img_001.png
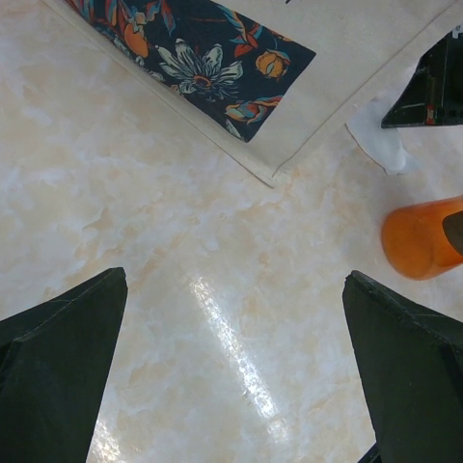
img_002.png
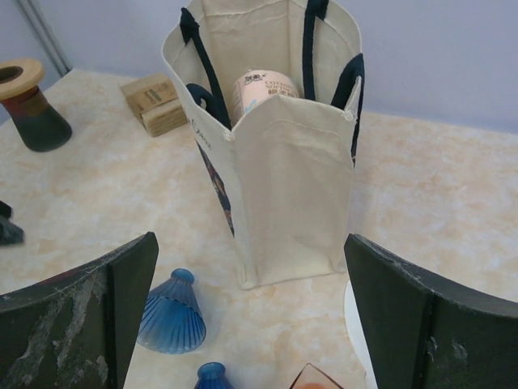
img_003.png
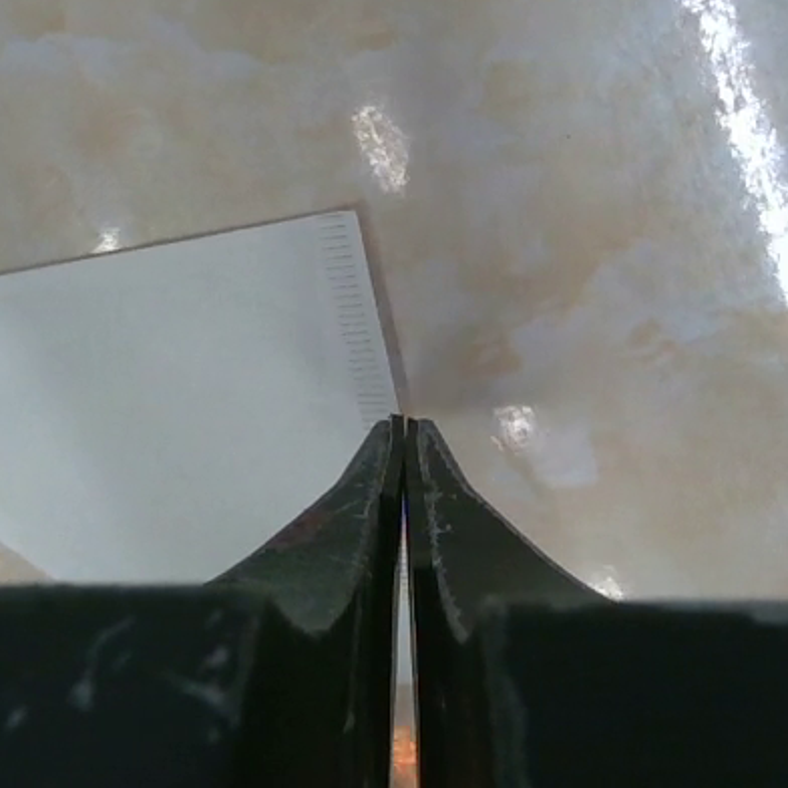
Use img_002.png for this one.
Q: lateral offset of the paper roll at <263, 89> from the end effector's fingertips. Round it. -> 1 cm to the right.
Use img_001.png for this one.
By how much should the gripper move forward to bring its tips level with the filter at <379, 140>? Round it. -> 32 cm.
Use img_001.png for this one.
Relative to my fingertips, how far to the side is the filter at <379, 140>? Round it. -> 19 cm to the right.
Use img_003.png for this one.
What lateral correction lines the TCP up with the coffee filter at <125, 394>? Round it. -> 6 cm to the left.
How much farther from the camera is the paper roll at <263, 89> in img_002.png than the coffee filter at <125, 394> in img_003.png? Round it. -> 28 cm.
